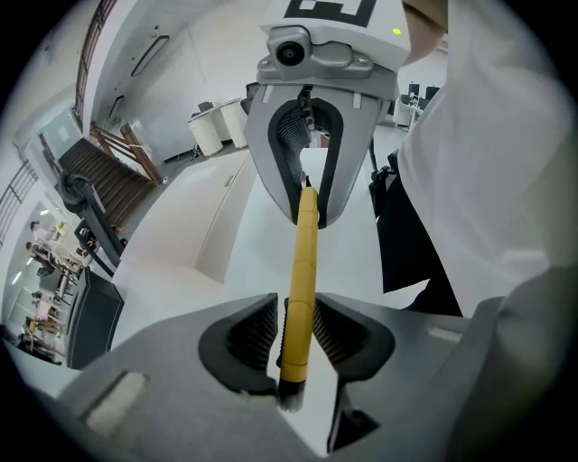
**Question:** Distance, point (x=319, y=141) to the yellow utility knife at pixel (x=301, y=262)? Roughly is fine.
**Answer:** about 87 in

**Question:** I need to know which of point (x=284, y=206) and the yellow utility knife at pixel (x=301, y=262) is farther from the camera.
**Answer:** point (x=284, y=206)

**Question:** Order point (x=228, y=111) and point (x=342, y=150) by distance to the camera: which is closest?
**Answer:** point (x=342, y=150)

**Question:** How far does point (x=319, y=141) lie from the point of view of this shot? Roughly is fine.
**Answer:** about 72 in

**Question:** I need to know: is point (x=236, y=145) nearer the camera than point (x=250, y=235) is? Yes or no?
**Answer:** no

**Question:** What's the 3D distance point (x=236, y=145) to point (x=250, y=235)? Roughly is fine.
**Answer:** about 96 in

**Question:** Quick one: depth of point (x=340, y=147)? Roughly is fine.
**Answer:** about 3 in

**Question:** Measure how far point (x=340, y=147) and point (x=228, y=111) are from each other. Roughly is fine.
**Answer:** about 95 in

